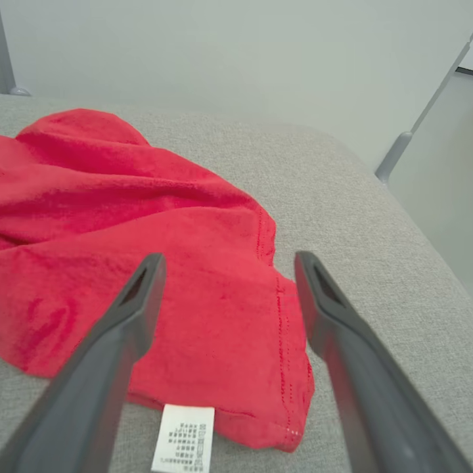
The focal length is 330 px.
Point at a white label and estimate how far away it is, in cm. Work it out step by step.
Position in the image: (184, 447)
Edge pixels: (157, 438), (212, 442)
Size in the image = sqrt((212 - 157)**2 + (442 - 438)**2) = 55 px
True size ~ 2.5 cm
Distance from the camera = focal length * true size / size in the image = 330 * 2.5 / 55 = 15.0 cm
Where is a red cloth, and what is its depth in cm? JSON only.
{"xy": [59, 217], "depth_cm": 21.0}
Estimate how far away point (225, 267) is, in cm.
21.1
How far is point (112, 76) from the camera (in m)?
0.64
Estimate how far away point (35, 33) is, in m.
0.56
